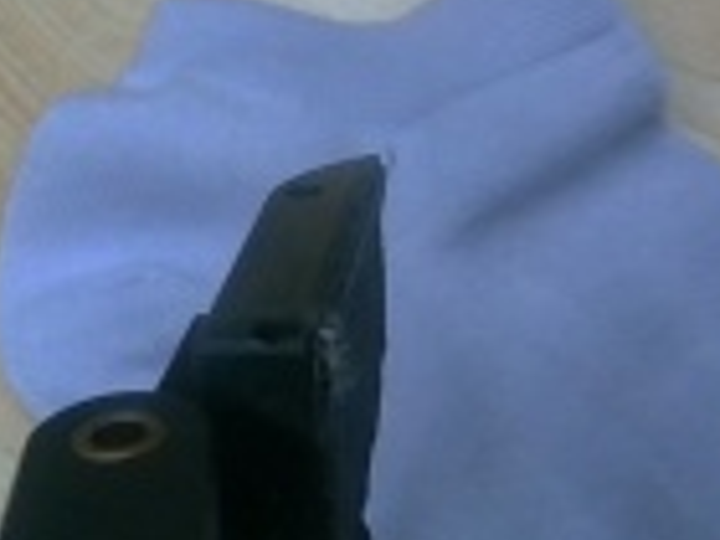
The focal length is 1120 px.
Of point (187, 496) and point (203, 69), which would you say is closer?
point (187, 496)

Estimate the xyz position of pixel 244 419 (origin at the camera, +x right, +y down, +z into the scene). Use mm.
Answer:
(-7, 10, 75)

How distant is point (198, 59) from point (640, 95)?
0.213ft

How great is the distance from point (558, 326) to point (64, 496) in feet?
0.327

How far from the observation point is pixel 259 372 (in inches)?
2.92

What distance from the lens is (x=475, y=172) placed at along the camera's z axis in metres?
0.163

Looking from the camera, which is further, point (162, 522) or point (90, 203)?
point (90, 203)

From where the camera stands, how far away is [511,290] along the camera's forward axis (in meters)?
0.158

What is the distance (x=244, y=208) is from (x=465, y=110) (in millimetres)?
35

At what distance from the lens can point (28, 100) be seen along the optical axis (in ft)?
0.568

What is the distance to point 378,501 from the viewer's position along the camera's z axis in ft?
0.499

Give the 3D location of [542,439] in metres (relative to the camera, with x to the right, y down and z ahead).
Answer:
(0.025, 0.023, 0.152)

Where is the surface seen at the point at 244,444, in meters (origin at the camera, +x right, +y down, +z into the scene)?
(-0.007, 0.011, 0.076)

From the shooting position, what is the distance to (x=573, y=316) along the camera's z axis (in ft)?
0.513

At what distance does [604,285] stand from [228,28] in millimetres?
66

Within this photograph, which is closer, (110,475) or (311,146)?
(110,475)

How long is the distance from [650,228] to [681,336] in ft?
0.053

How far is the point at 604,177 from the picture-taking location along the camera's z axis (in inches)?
6.36

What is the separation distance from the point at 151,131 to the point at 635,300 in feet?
0.236

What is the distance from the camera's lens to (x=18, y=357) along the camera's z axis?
16.2 centimetres

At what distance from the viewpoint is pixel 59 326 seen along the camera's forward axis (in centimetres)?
16.2
